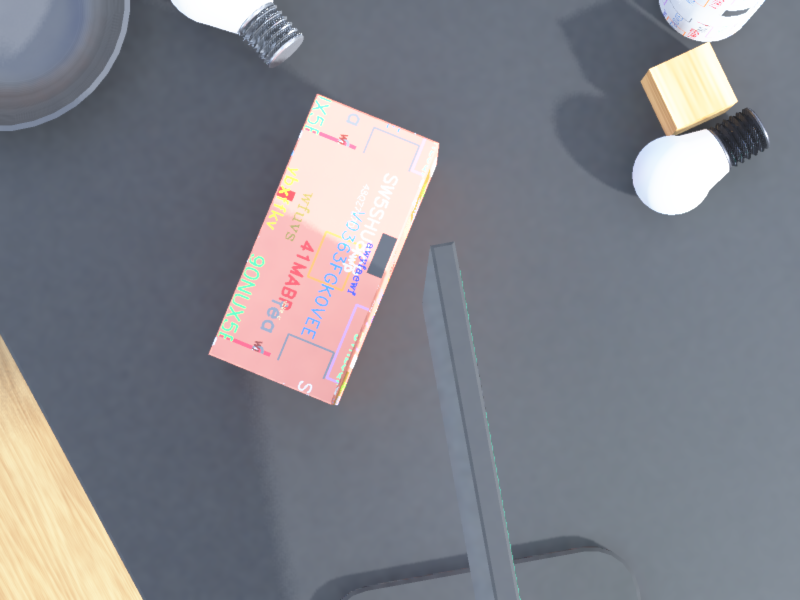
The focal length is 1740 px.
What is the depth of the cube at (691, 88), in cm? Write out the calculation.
True size ~ 4.2 cm
Opposite edges: (653, 106), (723, 73)
Size in pixels = sqrt((723 - 653)**2 + (106 - 73)**2) = 77 px
Distance from the camera = focal length * true size / size in pixels = 1740 * 4.2 / 77 = 94.9 cm
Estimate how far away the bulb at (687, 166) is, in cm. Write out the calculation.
True size ~ 7.6 cm
Opposite edges: (636, 192), (764, 128)
Size in pixels = sqrt((764 - 636)**2 + (192 - 128)**2) = 143 px
Distance from the camera = focal length * true size / size in pixels = 1740 * 7.6 / 143 = 92.5 cm
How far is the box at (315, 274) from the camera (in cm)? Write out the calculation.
True size ~ 14.2 cm
Opposite edges: (273, 379), (379, 119)
Size in pixels = sqrt((379 - 273)**2 + (379 - 119)**2) = 281 px
Distance from the camera = focal length * true size / size in pixels = 1740 * 14.2 / 281 = 87.9 cm
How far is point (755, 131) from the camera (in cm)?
92.6
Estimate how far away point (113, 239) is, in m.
0.956
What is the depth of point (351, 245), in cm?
87.7
